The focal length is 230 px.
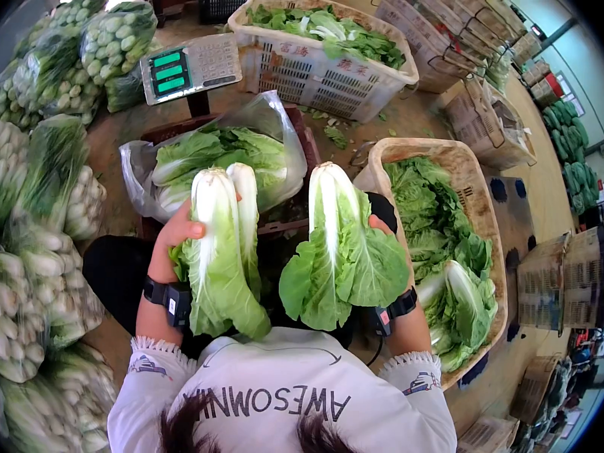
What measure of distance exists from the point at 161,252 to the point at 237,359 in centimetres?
18.1

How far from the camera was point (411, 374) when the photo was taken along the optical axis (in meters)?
0.263

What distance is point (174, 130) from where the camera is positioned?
0.528 m

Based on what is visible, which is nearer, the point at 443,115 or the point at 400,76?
the point at 400,76

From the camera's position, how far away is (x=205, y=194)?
0.241m

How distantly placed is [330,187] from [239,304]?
19.4 cm

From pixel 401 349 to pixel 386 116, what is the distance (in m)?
1.026

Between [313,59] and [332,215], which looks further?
[313,59]

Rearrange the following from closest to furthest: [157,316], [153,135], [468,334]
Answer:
[157,316] → [468,334] → [153,135]

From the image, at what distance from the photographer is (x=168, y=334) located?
286 millimetres

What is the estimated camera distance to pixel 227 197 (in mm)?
254

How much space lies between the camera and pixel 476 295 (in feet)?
1.429

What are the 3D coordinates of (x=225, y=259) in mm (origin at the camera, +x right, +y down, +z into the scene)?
(-88, 38, 257)

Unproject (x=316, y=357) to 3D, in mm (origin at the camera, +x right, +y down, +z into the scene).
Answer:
(18, 153, 242)

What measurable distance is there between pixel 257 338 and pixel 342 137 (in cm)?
79.3

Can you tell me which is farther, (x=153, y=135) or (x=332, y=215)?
(x=153, y=135)

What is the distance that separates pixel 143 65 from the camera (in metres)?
0.346

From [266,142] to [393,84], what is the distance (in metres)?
0.503

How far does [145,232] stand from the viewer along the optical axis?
448 mm

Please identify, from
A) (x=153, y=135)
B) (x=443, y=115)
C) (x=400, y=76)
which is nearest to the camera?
(x=153, y=135)

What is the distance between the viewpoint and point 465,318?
432mm

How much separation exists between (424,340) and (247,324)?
312mm

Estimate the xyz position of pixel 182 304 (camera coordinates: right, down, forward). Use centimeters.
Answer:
(-16.4, 10.8, 27.8)
